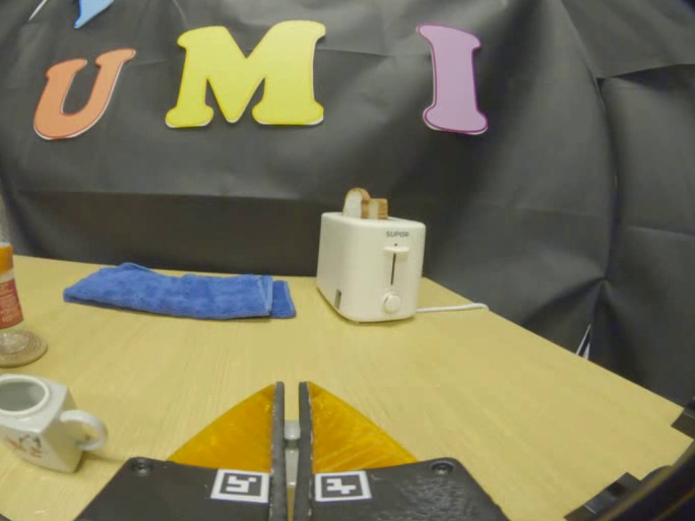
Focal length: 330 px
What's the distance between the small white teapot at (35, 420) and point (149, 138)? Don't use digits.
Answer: seventy-six centimetres
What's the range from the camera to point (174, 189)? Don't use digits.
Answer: sixty-seven centimetres
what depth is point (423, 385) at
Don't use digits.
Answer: thirty-one centimetres
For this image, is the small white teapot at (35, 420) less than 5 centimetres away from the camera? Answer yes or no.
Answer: no
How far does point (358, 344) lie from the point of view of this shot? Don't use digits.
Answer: forty-one centimetres
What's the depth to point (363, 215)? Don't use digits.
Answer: fifty-six centimetres
